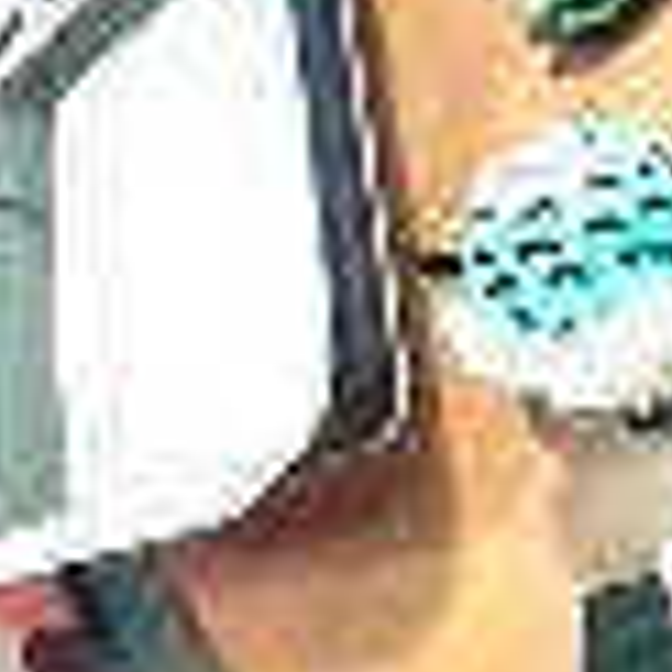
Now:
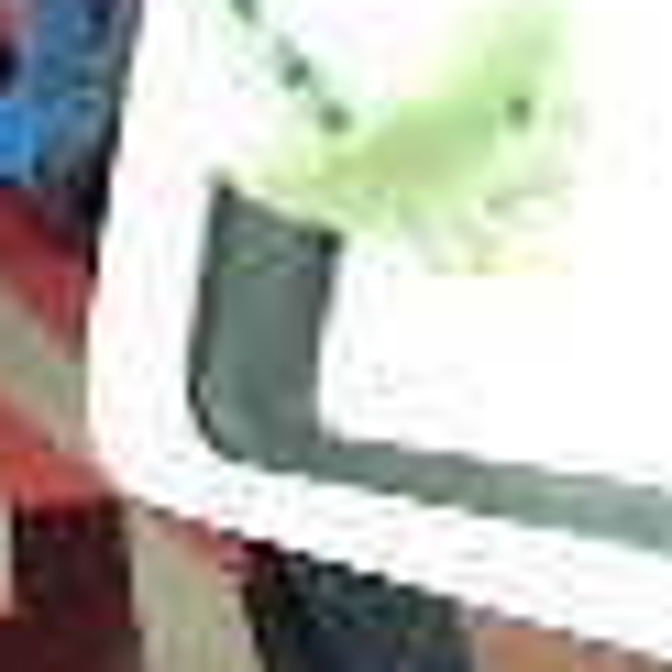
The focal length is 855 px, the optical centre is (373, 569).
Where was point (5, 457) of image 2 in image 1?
out of view
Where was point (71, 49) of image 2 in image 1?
out of view
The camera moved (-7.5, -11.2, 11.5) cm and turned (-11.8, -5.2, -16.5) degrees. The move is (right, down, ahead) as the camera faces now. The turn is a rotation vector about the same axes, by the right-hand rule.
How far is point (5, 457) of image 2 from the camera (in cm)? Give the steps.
Match in image 1: out of view, so can't triangulate
Depth ≈ 168.6 cm
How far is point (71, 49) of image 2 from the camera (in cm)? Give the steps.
Match in image 1: out of view, so can't triangulate
Depth ≈ 134.7 cm
